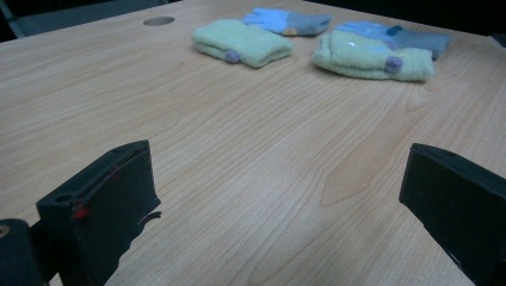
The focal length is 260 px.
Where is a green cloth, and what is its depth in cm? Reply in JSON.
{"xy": [260, 47], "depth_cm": 28.2}
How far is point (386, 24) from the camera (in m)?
0.382
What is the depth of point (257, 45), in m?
0.284
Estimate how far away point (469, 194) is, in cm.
6.6
